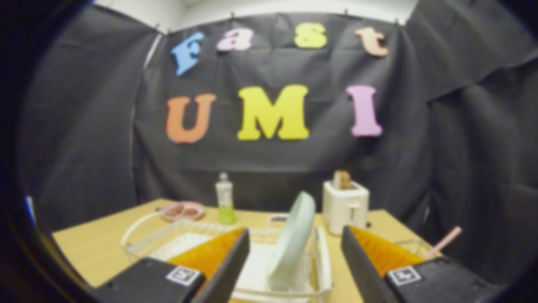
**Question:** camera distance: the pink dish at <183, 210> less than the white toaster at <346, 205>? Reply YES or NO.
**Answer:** NO

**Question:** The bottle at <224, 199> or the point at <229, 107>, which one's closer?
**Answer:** the bottle at <224, 199>

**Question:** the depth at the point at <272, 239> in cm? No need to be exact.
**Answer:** 49 cm

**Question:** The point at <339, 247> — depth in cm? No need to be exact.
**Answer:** 42 cm

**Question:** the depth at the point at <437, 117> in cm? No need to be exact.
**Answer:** 68 cm

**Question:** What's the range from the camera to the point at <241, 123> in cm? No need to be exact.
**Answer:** 92 cm

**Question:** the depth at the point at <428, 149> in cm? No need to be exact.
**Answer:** 74 cm

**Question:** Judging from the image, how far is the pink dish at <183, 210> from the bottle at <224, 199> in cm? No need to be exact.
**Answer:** 24 cm

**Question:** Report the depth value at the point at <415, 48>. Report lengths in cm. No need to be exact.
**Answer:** 74 cm

